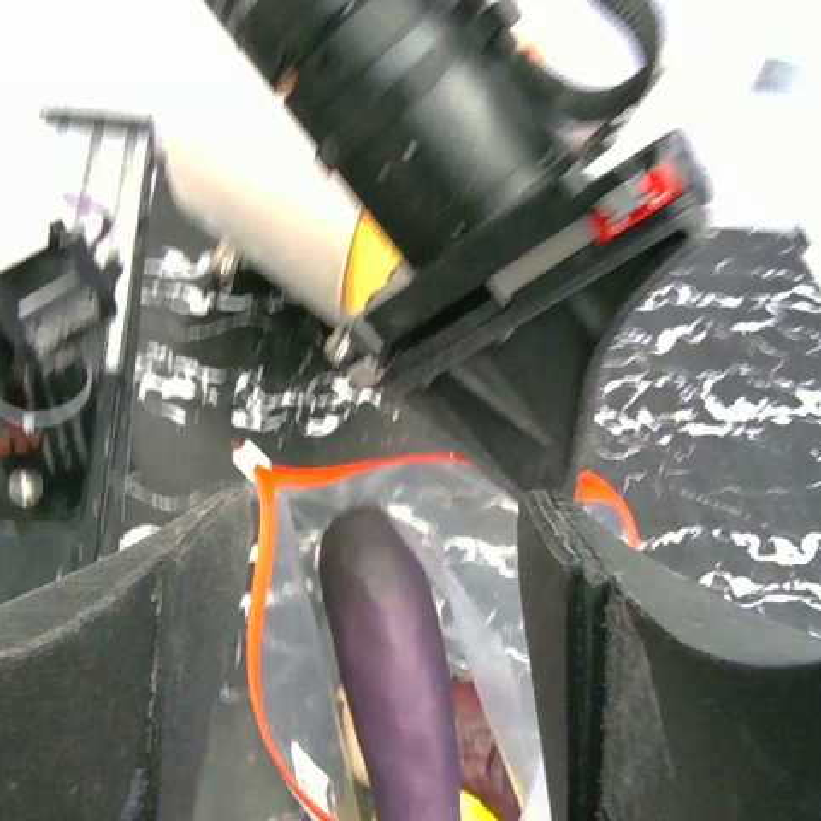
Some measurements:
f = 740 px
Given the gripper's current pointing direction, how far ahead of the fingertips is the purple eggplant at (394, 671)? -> Looks like 3.9 cm.
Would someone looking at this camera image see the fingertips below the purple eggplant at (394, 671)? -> No.
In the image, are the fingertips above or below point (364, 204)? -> The fingertips appear below point (364, 204) in the image.
